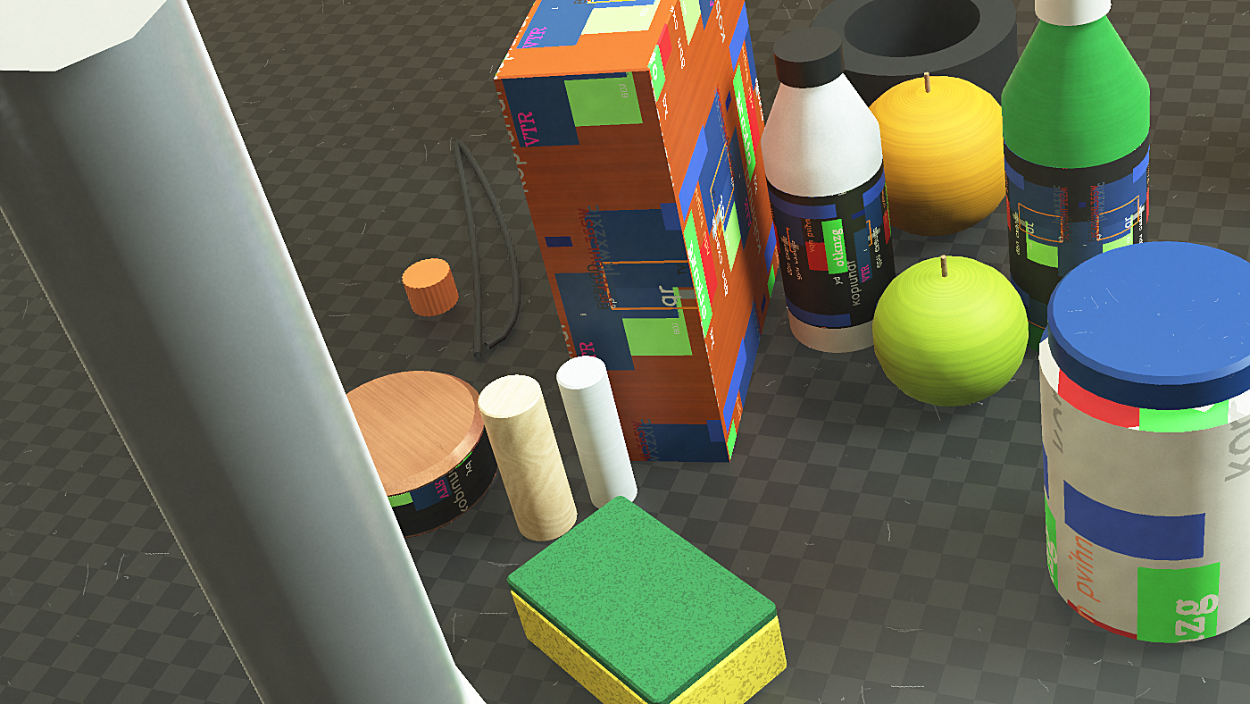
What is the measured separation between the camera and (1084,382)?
550mm

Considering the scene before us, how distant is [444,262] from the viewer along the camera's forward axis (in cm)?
86.8

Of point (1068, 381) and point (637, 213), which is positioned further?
point (637, 213)

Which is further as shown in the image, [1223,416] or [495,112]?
[495,112]

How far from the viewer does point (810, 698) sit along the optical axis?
0.624 meters

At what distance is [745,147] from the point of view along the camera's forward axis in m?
0.767

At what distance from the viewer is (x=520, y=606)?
2.152 feet

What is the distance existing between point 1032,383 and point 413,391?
28.5 centimetres

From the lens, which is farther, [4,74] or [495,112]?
[495,112]

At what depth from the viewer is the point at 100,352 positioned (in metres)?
0.326

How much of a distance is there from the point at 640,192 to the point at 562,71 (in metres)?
0.060

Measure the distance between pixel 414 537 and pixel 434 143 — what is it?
1.136 feet

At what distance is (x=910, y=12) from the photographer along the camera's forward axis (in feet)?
3.118

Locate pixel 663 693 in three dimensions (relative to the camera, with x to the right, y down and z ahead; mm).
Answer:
(14, 125, 591)

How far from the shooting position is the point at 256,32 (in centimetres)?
118.0

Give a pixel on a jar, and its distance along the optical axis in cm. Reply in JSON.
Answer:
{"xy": [1149, 440], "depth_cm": 54.3}

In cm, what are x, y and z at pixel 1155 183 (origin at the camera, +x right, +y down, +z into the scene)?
(27.3, -8.7, 83.4)

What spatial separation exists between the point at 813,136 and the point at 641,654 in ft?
0.798

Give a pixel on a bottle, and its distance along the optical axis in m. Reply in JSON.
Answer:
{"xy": [826, 195], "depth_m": 0.721}
